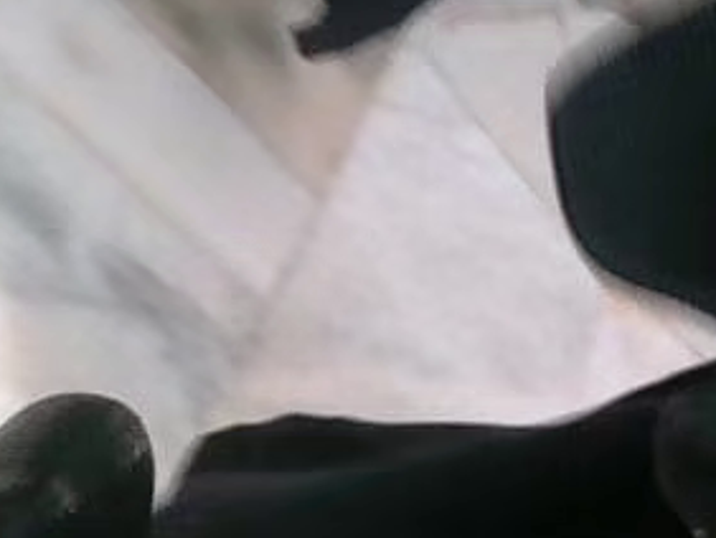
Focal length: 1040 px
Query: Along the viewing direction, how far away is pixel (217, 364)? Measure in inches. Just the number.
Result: 31.7
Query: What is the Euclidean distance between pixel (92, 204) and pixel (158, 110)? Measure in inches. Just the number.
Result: 4.2
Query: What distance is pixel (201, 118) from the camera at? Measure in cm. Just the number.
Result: 87.0
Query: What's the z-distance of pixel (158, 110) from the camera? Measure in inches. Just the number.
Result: 33.5
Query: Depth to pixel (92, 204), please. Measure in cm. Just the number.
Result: 79.1
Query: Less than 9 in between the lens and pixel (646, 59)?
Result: yes
